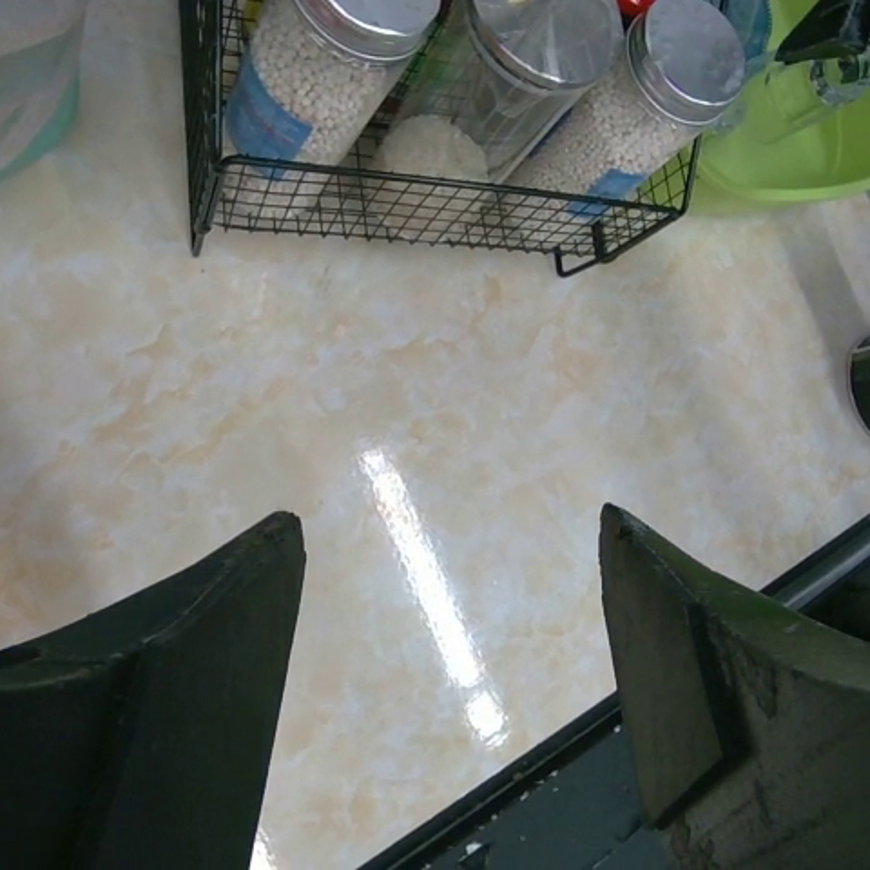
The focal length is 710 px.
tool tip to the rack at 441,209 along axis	0.250 m.
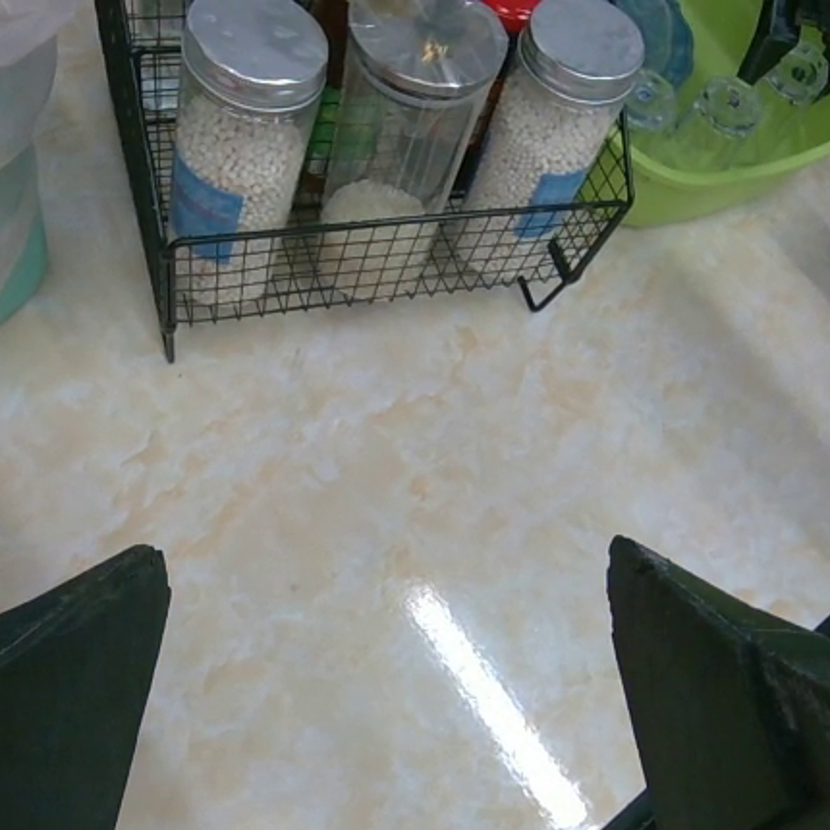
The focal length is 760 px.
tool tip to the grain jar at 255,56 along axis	0.227 m.
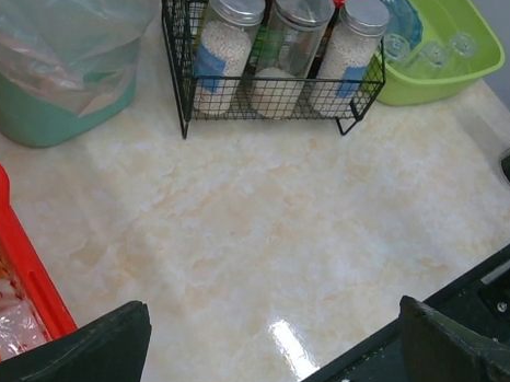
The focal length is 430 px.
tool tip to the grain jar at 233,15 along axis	0.383 m.
